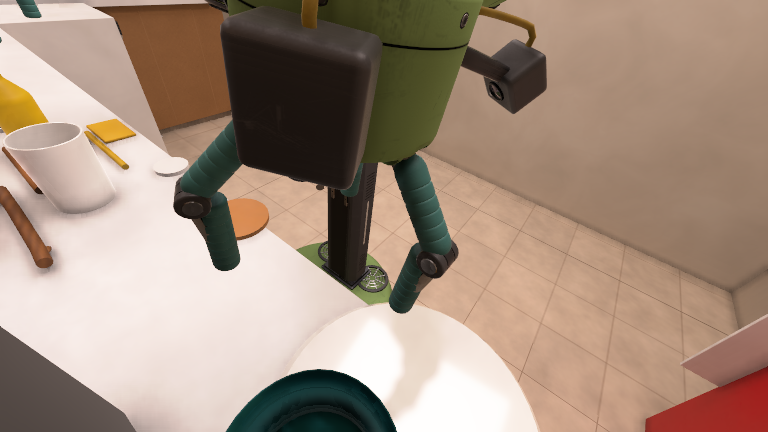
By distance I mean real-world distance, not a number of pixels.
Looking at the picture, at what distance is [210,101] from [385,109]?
9.655 feet

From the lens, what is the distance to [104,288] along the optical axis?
0.407m

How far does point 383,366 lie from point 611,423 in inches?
54.06

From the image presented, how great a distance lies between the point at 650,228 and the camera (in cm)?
187.3

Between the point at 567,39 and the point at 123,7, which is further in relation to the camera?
the point at 123,7

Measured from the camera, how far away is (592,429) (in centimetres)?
116.5

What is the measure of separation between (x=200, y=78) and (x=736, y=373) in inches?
128.70

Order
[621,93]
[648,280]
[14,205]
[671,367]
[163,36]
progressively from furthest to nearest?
[163,36]
[648,280]
[621,93]
[671,367]
[14,205]

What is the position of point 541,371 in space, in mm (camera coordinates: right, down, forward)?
(678, 669, 1310)

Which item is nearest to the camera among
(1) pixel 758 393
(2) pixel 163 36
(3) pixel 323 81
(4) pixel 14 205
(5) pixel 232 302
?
(3) pixel 323 81

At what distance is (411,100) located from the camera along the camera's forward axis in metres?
0.095

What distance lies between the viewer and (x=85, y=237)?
18.29 inches

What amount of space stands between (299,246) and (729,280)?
2.474m

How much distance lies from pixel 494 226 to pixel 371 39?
2.057 metres

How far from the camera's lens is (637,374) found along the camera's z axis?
1350mm

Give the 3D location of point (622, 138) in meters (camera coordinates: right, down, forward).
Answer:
(1.364, -0.443, 1.740)

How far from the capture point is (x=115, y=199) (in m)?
0.531

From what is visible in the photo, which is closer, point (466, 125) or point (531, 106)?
point (531, 106)

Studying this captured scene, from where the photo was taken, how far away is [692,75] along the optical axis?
146.0 cm

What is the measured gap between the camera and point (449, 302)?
151.6 cm

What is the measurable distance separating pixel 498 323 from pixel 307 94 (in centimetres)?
159.9

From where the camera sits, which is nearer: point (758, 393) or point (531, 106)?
point (758, 393)

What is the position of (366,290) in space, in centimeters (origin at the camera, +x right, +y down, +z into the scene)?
(-7.0, 30.0, 122.4)
